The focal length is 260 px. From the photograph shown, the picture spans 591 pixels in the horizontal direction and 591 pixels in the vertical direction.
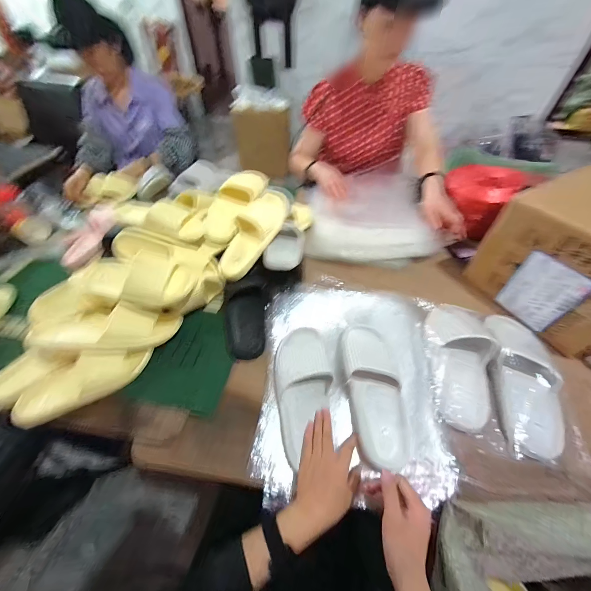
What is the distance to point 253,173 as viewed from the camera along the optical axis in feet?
2.449

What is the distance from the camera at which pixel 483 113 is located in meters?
2.071

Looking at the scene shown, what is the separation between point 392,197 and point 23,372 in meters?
1.033

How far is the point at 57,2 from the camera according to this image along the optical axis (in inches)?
32.28

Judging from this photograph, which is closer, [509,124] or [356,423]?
[356,423]

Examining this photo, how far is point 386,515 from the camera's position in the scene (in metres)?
0.334

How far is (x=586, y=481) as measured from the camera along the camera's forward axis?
1.314 ft

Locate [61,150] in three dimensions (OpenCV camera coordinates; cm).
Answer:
(-92.9, -57.4, 105.0)

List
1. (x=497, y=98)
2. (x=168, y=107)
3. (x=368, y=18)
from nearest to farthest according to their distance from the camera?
(x=368, y=18)
(x=168, y=107)
(x=497, y=98)

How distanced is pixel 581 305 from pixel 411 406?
0.373 metres

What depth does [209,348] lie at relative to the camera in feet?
1.940

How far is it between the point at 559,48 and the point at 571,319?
86.97 inches

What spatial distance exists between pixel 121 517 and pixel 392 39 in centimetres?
169.2

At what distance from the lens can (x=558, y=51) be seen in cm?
163.9

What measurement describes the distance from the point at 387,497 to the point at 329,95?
1092mm

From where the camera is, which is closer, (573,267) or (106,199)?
(573,267)

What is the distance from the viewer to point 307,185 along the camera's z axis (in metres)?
0.987

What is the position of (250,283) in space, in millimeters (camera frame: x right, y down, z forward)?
(-110, -30, 643)

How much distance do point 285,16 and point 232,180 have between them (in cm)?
184.9

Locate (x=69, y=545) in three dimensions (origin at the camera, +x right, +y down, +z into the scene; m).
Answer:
(-0.705, 0.782, 0.826)

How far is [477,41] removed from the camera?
1818 mm

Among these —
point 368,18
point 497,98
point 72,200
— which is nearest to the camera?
point 368,18

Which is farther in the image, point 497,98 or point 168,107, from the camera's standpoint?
point 497,98
